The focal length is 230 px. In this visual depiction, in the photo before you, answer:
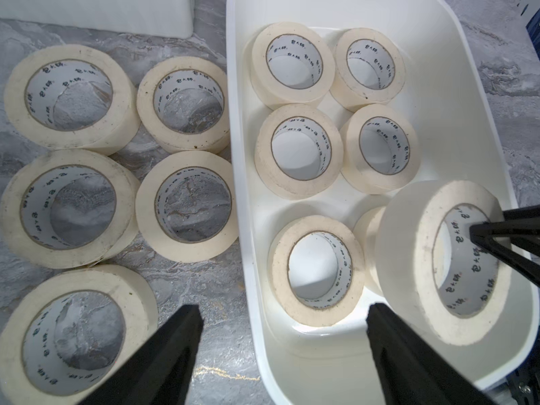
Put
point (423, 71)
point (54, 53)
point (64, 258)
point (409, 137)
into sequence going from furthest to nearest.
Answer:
1. point (423, 71)
2. point (409, 137)
3. point (54, 53)
4. point (64, 258)

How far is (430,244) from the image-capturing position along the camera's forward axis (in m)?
0.155

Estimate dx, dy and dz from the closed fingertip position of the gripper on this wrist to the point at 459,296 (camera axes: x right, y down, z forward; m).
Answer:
(0.152, 0.028, 0.085)

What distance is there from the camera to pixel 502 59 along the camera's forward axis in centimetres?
41.1

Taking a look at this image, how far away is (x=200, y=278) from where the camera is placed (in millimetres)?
278

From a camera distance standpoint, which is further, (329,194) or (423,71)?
(423,71)

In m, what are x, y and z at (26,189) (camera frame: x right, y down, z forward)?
(-0.234, -0.012, 0.234)

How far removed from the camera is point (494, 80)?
0.398 m

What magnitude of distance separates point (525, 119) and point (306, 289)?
0.519 metres

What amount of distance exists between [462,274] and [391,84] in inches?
10.05

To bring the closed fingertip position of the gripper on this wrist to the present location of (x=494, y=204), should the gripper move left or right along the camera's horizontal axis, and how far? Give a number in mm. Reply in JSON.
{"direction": "right", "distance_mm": 173}

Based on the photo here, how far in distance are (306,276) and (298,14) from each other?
0.345 m

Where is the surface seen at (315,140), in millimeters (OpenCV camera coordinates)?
(65, -83, 315)

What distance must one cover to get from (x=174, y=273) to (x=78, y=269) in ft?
0.282

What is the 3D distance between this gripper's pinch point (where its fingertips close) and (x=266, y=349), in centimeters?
13.2

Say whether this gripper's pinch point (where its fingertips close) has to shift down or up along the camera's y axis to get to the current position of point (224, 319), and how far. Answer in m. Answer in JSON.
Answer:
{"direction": "down", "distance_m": 0.081}

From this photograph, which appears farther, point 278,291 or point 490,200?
point 278,291

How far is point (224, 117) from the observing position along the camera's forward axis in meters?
0.272

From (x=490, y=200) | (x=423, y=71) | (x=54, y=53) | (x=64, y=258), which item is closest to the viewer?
(x=490, y=200)

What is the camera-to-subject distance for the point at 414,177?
1.085ft

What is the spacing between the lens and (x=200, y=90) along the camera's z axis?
0.310 metres

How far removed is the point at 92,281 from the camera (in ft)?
0.761

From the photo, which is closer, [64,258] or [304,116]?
[64,258]

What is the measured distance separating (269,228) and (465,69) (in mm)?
336

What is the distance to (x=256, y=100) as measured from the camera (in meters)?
0.318

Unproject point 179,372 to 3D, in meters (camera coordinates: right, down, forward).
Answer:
(-0.032, 0.057, 0.087)

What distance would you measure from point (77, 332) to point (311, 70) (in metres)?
0.418
